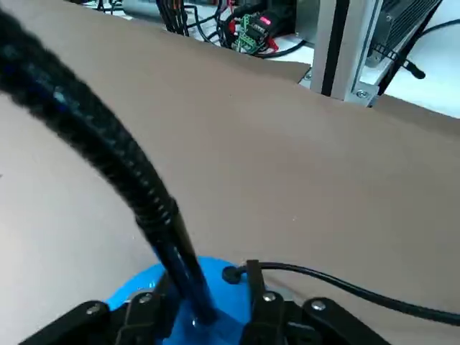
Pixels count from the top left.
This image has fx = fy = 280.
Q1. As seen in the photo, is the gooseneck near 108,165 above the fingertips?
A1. Yes

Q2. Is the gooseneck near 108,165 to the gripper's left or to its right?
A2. Left

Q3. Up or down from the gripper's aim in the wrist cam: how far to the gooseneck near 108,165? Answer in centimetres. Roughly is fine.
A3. Up by 7 cm

